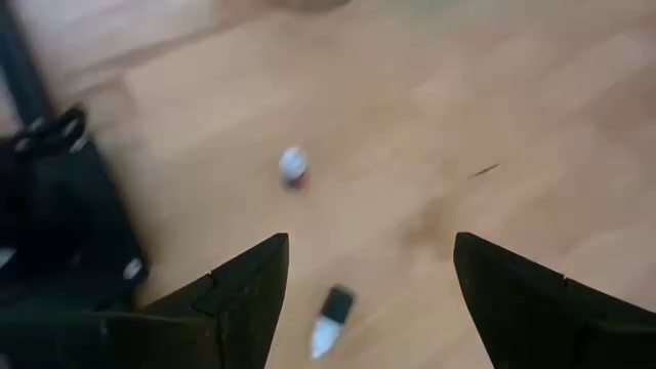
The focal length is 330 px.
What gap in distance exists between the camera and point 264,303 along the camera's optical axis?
0.08 m

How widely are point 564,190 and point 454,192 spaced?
0.10 meters

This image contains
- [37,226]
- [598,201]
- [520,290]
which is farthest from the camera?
[598,201]

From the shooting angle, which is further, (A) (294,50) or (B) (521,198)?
(A) (294,50)

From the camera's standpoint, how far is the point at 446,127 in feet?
0.97

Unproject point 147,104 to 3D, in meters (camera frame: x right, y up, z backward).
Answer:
(-0.156, 0.071, -0.280)

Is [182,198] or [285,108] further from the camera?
[285,108]

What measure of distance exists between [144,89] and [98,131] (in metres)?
0.05

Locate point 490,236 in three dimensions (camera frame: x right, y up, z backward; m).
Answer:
(0.127, -0.038, -0.264)

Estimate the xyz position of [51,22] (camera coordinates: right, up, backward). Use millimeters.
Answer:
(-255, 152, -301)

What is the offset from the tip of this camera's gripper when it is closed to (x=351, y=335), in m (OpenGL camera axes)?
(0.004, -0.084, -0.122)

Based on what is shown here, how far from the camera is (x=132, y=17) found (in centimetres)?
31.0

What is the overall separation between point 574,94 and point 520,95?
57mm

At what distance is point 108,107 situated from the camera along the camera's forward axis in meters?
0.28

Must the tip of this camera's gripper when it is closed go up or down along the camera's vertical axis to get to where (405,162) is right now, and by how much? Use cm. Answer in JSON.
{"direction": "up", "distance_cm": 4.1}

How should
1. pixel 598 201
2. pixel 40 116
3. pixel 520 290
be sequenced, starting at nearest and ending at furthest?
pixel 520 290
pixel 40 116
pixel 598 201

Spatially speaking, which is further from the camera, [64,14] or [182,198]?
[64,14]

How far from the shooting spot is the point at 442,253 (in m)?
0.26

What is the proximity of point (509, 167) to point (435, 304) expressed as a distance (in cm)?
13.7

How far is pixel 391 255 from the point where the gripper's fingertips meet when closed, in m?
0.15

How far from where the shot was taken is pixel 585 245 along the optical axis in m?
0.27

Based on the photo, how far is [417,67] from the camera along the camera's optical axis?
1.035 ft

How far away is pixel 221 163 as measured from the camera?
26.7 centimetres

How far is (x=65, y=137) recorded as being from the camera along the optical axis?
238mm

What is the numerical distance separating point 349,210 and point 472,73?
18.5 cm

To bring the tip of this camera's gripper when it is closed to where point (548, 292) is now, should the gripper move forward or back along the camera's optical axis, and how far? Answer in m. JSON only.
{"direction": "back", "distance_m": 0.043}

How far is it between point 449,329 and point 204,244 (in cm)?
18.9
